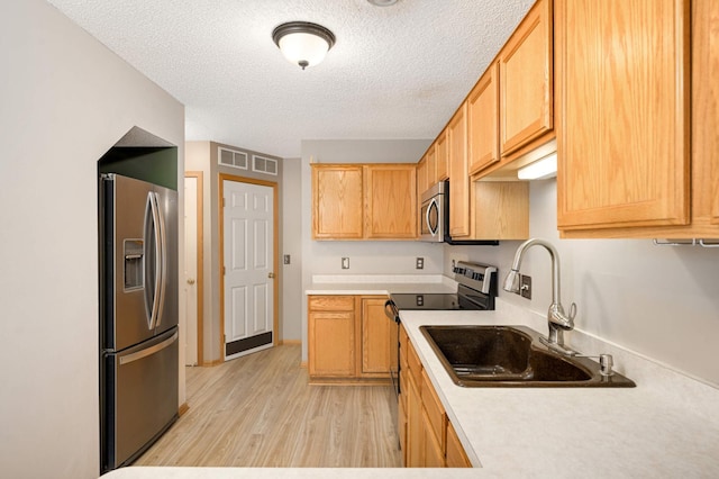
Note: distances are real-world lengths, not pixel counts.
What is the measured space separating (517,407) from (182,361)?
112 inches

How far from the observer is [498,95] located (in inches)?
64.6

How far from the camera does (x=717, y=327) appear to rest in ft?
3.24

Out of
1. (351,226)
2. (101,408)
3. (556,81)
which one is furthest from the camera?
(351,226)

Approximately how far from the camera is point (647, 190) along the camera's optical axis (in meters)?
0.77

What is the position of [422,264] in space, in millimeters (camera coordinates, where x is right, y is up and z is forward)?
(702, -280, 4148)

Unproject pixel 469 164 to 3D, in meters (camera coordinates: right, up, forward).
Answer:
(0.61, 0.42, 2.09)

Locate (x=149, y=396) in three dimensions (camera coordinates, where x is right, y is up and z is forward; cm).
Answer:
(-139, -104, 249)

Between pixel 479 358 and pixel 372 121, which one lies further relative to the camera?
pixel 372 121

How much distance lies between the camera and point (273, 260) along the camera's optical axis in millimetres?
4934

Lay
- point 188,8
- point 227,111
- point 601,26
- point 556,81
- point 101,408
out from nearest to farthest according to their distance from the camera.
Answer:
point 601,26 → point 556,81 → point 188,8 → point 101,408 → point 227,111

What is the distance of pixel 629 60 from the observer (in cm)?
83

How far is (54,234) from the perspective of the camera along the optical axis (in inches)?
69.7

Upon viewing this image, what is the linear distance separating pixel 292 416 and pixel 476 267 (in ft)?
6.13

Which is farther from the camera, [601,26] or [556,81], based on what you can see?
[556,81]

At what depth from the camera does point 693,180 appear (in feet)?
2.24

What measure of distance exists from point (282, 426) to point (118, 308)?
145 centimetres

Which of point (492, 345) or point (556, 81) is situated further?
point (492, 345)

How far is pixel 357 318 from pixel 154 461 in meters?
1.91

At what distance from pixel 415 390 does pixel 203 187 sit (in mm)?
3320

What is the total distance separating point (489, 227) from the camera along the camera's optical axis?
82.8 inches

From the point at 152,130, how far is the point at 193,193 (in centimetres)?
162

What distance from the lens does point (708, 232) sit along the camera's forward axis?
67cm
